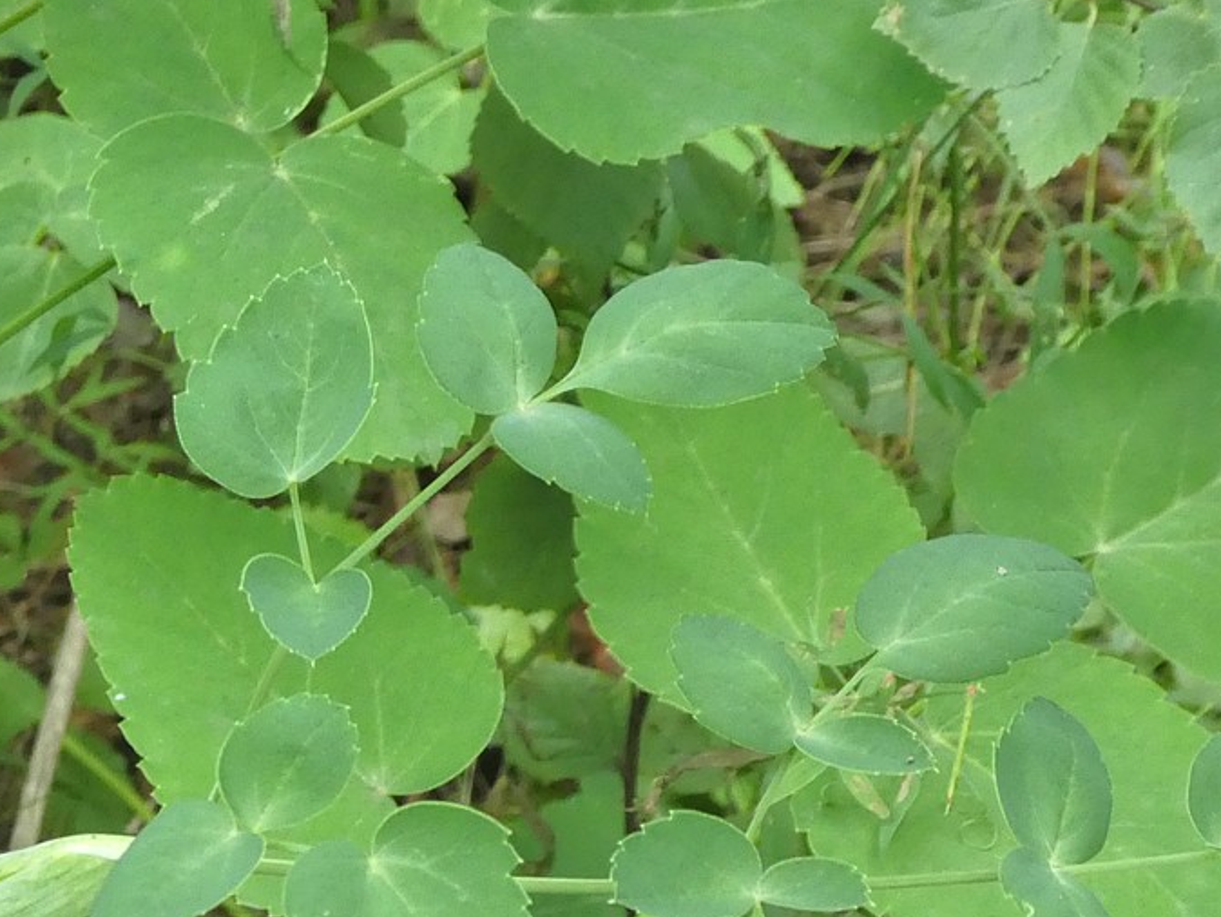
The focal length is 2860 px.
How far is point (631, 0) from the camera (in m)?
0.540
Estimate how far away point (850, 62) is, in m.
0.536
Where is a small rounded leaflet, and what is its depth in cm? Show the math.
Location: (701, 336)
Opposite edges: (580, 354), (830, 319)
Apparent size = √((830 - 580)² + (354 - 319)²) = 252 px
True size ≈ 3.8 cm
Distance = focal length × true size / apparent size = 2860 × 3.8 / 252 = 43.1 cm
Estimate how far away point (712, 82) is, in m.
0.531
